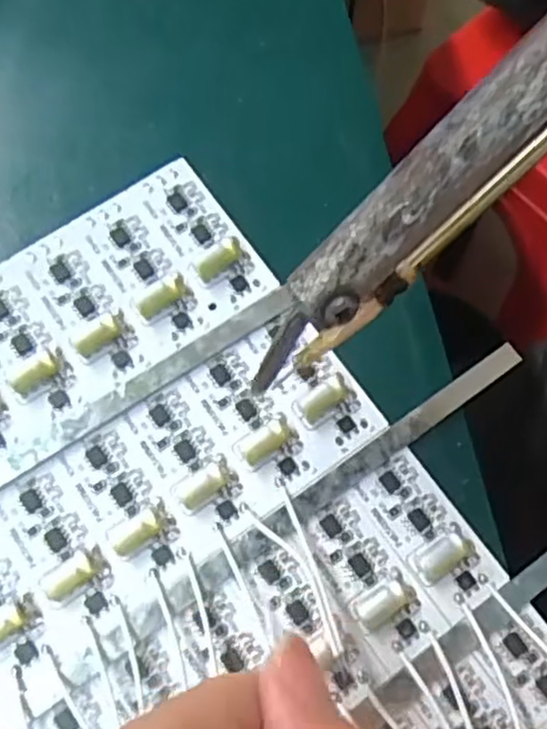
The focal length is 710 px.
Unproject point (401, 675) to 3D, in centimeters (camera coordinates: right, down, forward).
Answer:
(2.9, 7.0, 15.7)

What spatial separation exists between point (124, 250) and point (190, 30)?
0.078 meters

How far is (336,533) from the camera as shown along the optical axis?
0.550 feet

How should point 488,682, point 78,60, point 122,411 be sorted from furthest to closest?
1. point 78,60
2. point 122,411
3. point 488,682

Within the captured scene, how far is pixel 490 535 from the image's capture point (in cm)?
16.7

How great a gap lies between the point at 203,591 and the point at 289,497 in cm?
2.9

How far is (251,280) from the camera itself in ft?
0.620

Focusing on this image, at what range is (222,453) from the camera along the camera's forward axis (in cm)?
17.5

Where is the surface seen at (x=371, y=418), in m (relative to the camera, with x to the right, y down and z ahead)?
(0.025, 0.014, 0.177)

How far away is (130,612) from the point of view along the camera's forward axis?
16.2 centimetres

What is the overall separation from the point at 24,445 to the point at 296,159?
10.8 cm

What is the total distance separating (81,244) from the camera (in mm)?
192

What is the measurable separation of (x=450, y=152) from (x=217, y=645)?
0.115 meters

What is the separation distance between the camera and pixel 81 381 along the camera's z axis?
0.181 metres

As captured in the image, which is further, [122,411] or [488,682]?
[122,411]

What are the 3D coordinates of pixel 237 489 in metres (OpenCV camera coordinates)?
(-0.008, 0.030, 0.171)

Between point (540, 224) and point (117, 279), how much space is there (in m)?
0.584

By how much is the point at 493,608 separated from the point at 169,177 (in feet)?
0.454

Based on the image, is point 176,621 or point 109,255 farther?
point 109,255

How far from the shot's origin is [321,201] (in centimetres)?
20.0

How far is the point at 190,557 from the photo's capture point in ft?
0.544

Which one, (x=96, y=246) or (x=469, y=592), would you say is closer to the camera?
(x=469, y=592)

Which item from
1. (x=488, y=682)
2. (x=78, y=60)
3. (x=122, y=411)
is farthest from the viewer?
(x=78, y=60)
